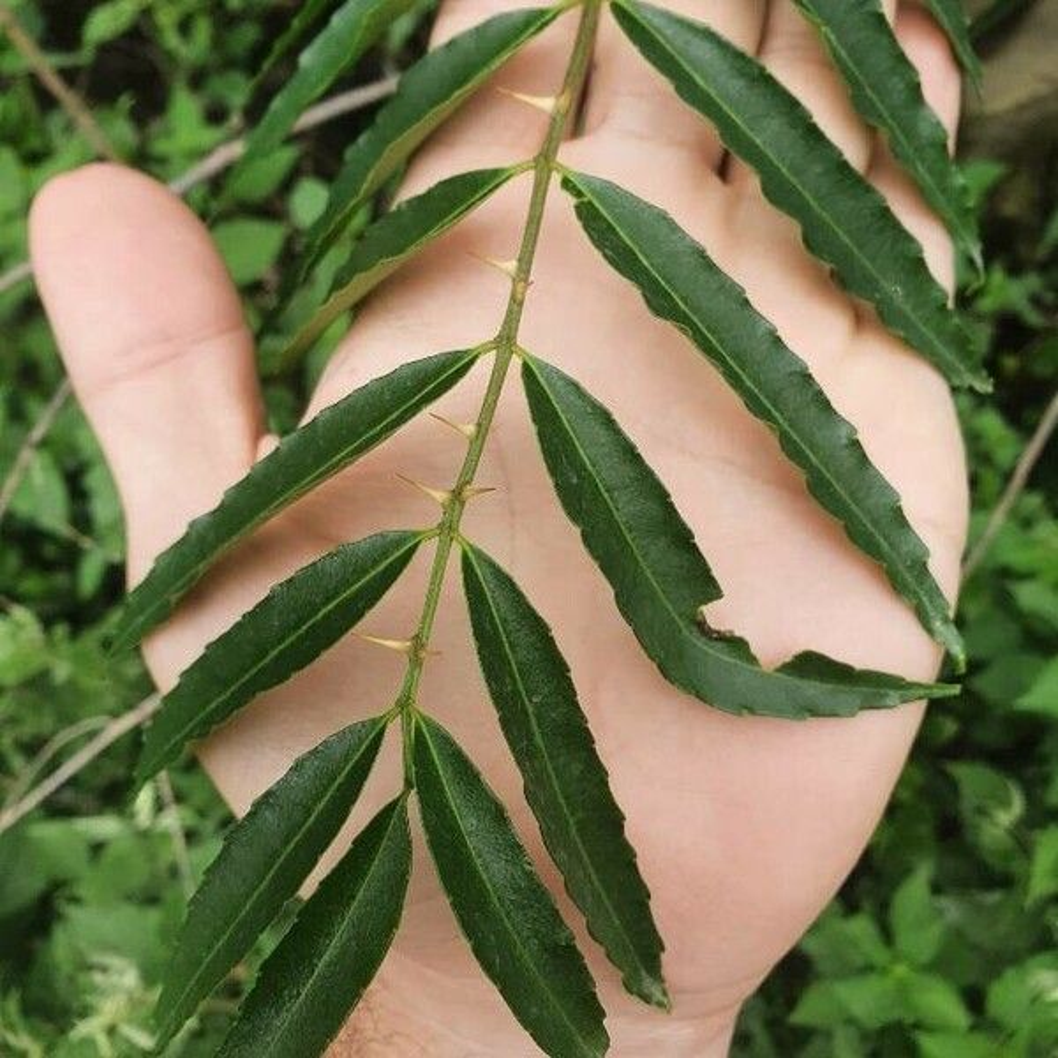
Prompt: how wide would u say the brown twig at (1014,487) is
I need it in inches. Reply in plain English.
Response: Around 0.1 inches across.

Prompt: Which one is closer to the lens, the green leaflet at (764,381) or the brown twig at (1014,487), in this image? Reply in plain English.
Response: Pretty sure it's the green leaflet.

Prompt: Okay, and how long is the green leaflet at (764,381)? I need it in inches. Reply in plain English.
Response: Maybe 2.9 inches.

